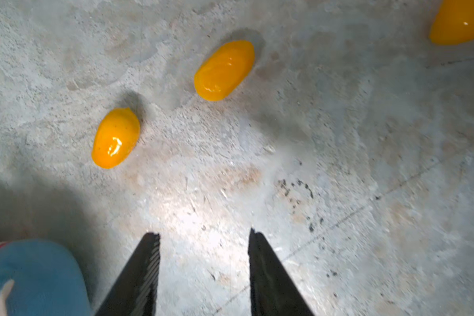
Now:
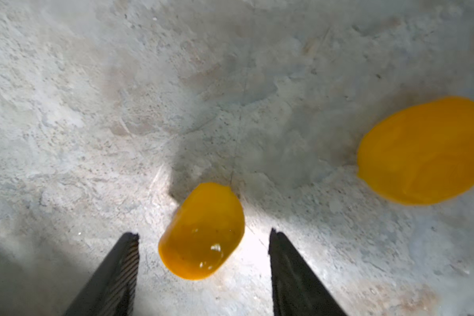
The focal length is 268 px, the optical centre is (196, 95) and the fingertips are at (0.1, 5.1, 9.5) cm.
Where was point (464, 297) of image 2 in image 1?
[274, 168]
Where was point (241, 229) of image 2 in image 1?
[138, 133]
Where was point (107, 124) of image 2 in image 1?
[65, 84]
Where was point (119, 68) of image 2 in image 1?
[72, 48]
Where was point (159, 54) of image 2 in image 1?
[93, 37]
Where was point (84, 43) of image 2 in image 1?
[52, 36]
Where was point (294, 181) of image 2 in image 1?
[172, 105]
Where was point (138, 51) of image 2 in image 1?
[82, 37]
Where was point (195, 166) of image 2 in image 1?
[116, 104]
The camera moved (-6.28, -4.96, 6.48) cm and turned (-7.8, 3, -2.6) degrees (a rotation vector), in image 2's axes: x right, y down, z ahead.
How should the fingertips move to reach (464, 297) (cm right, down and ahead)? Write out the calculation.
Match in image 1: (274, 168)
Lens distortion: small
Without the rotation = (274, 168) rotated by (7.8, -3, 2.6) degrees = (255, 132)
Shift in x = 255 - 464 = -209 px
Pixels from centre = 255 - 196 = 59 px
Depth = (focal length * move right - pixels from centre * move ahead) / shift = (268 * (-6.28) - 59 * 6.48) / (-209) = (-1683.04 - 382.32) / (-209) = -2065.36 / (-209) = 9.9 cm
Right of the camera: about 9.9 cm
Down from the camera: about 7.0 cm
From the fingertips = (right, down, depth) - fingertips = (9.9, 7.0, 9.9) - (0.1, 5.1, 9.5) = (9.8, 1.9, 0.4) cm
Between the fingers? no
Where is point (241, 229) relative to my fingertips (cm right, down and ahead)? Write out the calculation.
Match in image 1: (138, 133)
Lens distortion: small
Without the rotation = (138, 133) rotated by (7.8, -3, 2.6) degrees = (123, 94)
Shift in y = 94 - 229 = -135 px
Pixels from centre = 94 - 95 = -1 px
Depth = (focal length * move down - pixels from centre * move ahead) / shift = (268 * (-4.96) - (-1) * 6.48) / (-135) = (-1329.28 - (-6.48)) / (-135) = -1322.8 / (-135) = 9.8 cm
Right of the camera: about 1.6 cm
Down from the camera: about 4.6 cm
From the fingertips = (right, down, depth) - fingertips = (1.6, 4.6, 9.8) - (0.1, 5.1, 9.5) = (1.5, -0.5, 0.3) cm
Between the fingers? yes
